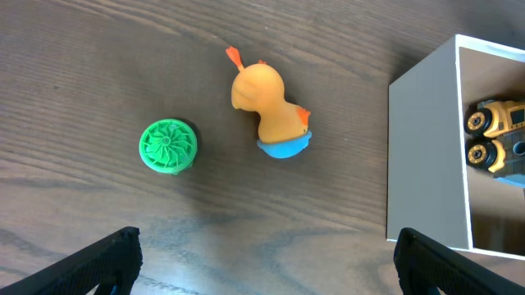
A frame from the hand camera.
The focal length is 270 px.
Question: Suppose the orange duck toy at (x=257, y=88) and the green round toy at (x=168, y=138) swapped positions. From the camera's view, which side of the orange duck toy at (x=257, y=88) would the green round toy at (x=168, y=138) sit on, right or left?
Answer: Right

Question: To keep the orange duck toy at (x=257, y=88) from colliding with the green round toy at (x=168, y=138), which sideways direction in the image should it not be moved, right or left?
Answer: Left

